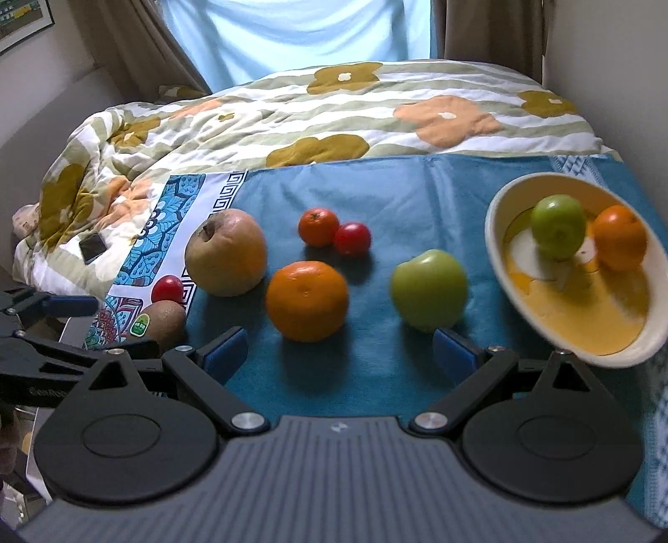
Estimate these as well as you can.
[request] In the camera's view, which way would the big yellowish apple at (226, 251) need to slide to line up with the green apple at (430, 285): right or left?
[reply] right
[request] Facing the camera, which way do I nudge the big yellowish apple at (226, 251) so it gets nearer the green apple at (430, 285), my right or left?
[reply] left
[request] If you covered the half of the photo that doesn't show the part of the yellow bowl at (522, 193), which half would stay visible, right or left?
[reply] right
